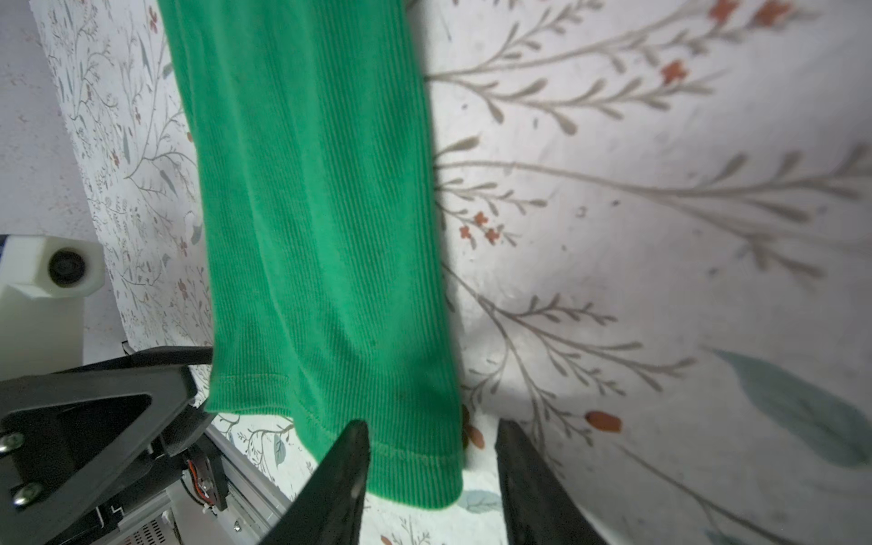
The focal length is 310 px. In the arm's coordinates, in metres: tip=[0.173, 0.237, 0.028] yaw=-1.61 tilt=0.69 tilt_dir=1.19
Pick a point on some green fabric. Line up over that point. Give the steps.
Green fabric: pixel (301, 86)
Going straight down, the gripper lands at: (454, 413)
Offset right in the image ≈ -0.062 m
Offset up in the image ≈ 0.103 m
Image right, in the arm's axes = (cos(yaw), sin(yaw)) = (cos(-1.61), sin(-1.61)) = (-0.039, -0.999)
Image up, in the arm's axes = (-sin(yaw), cos(yaw)) = (0.999, -0.039)
Move = offset right · image right + offset up · image up = -0.062 · (-0.039, -0.999) + 0.103 · (0.999, -0.039) = (0.105, 0.058) m
Target = tip + move = (0.173, 0.237) + (0.105, 0.058) = (0.278, 0.295) m
Distance to move = √(0.105² + 0.058²) = 0.120 m
Lined up already (within 0.02 m)? 0.120 ≥ 0.02, so no
